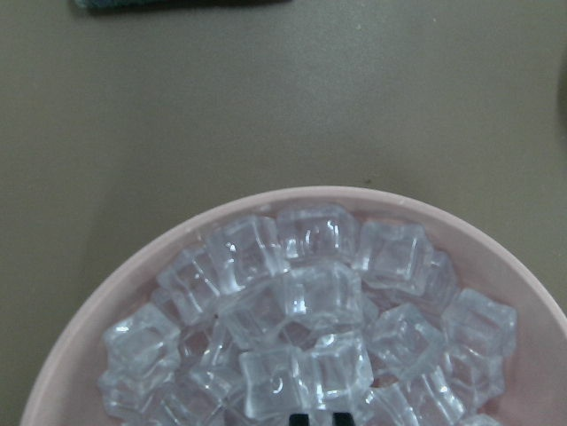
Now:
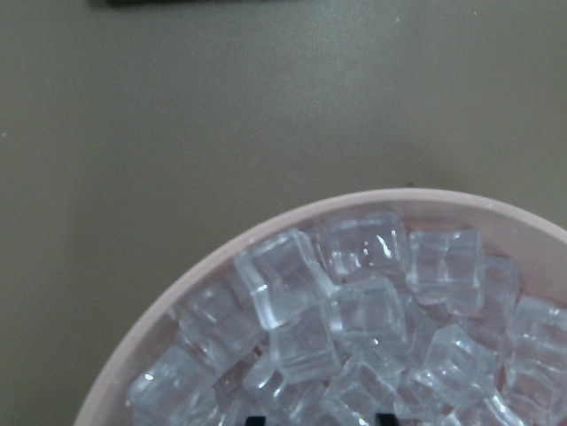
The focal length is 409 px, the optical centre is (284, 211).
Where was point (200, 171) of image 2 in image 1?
[172, 168]
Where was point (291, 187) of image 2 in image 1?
[256, 183]
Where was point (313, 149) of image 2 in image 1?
[277, 148]
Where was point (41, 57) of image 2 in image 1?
[28, 62]
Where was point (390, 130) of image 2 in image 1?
[350, 131]
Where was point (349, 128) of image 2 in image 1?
[311, 129]
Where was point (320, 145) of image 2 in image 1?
[283, 145]
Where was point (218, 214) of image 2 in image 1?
[188, 207]
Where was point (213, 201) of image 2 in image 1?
[183, 195]
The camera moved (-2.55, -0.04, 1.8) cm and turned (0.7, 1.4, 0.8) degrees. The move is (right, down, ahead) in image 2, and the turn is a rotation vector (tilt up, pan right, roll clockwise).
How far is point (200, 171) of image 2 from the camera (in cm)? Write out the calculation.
Same point in image 1: (172, 168)
Lens distortion: small
With the camera's turn undone = (172, 168) rotated by (-0.7, -1.4, -0.8) degrees = (161, 174)
Shift in x = 161 - 200 = -39 px
Pixels from centre = 161 - 284 = -123 px
Depth = (focal length · move right - pixels from centre · move ahead) / shift = (409 · (-2.55) - (-123) · 1.8) / (-39) = (-1042.95 - (-221.4)) / (-39) = -821.55 / (-39) = 21.1 cm
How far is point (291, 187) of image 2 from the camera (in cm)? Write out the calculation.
Same point in image 1: (256, 183)
Lens distortion: small
With the camera's turn undone = (256, 183) rotated by (-0.7, -1.4, -0.8) degrees = (246, 188)
Shift in x = 246 - 291 = -45 px
Pixels from centre = 246 - 284 = -38 px
Depth = (focal length · move right - pixels from centre · move ahead) / shift = (409 · (-2.55) - (-38) · 1.8) / (-45) = (-1042.95 - (-68.4)) / (-45) = -974.55 / (-45) = 21.7 cm
